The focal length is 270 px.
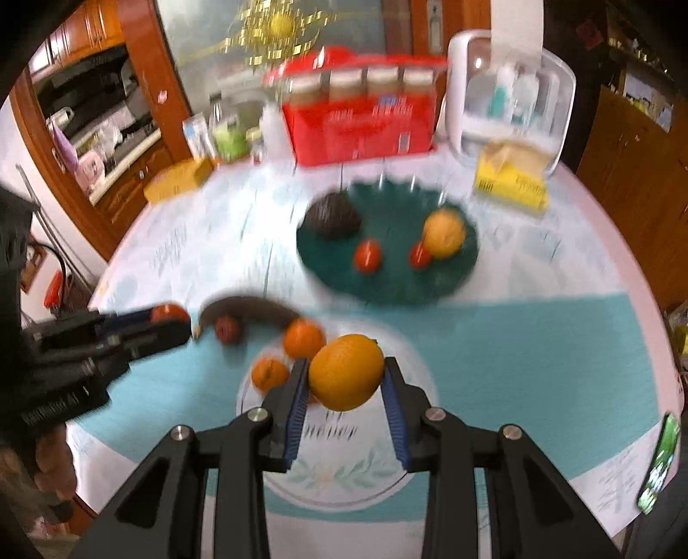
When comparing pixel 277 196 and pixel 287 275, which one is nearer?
pixel 287 275

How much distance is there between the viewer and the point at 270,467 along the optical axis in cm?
6.4

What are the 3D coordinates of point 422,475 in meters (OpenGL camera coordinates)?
(0.070, -0.164, -0.192)

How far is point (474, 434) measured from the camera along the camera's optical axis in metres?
0.068

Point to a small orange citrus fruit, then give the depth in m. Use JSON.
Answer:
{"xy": [346, 372], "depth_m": 0.103}

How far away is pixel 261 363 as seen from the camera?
0.783ft

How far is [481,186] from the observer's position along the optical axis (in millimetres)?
355

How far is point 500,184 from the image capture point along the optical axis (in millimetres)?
335

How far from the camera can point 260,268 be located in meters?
0.347

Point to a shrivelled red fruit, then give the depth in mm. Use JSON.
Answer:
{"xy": [227, 329], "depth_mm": 270}

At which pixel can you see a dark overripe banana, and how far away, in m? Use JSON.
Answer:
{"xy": [254, 306], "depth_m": 0.278}

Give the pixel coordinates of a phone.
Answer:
(660, 465)

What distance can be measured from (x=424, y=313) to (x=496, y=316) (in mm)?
89

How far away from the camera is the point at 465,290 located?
29.2cm

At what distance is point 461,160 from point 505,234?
0.224m

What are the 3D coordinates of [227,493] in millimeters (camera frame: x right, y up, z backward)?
(-28, -47, -44)

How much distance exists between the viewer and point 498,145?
0.309m

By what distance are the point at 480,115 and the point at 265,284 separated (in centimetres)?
47.3

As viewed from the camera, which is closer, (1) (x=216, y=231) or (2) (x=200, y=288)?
(2) (x=200, y=288)

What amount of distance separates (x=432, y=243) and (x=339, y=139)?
281 millimetres

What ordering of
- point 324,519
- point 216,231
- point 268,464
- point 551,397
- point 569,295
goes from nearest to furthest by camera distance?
point 268,464
point 324,519
point 551,397
point 569,295
point 216,231
